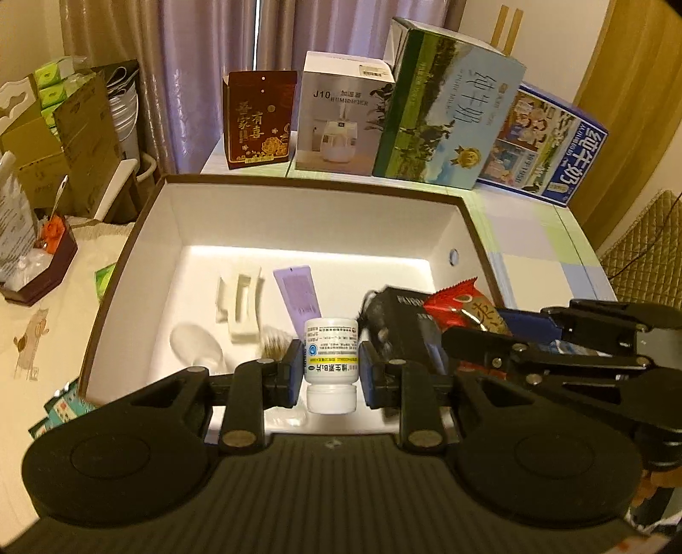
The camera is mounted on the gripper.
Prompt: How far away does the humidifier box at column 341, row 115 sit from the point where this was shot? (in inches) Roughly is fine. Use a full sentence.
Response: The distance from the camera to the humidifier box at column 341, row 115 is 17 inches.

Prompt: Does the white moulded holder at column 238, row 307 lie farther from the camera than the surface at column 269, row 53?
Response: No

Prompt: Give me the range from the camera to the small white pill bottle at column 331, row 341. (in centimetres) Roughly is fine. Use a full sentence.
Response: The estimated depth of the small white pill bottle at column 331, row 341 from the camera is 14 centimetres.

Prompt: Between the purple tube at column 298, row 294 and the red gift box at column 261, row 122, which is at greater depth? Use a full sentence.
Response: Ranking the purple tube at column 298, row 294 and the red gift box at column 261, row 122 by depth, the farther comes out as the red gift box.

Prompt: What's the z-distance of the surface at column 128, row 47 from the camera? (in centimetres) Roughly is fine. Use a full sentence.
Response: In this image, the depth of the surface at column 128, row 47 is roughly 93 centimetres.

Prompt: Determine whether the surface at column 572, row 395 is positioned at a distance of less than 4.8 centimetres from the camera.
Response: No

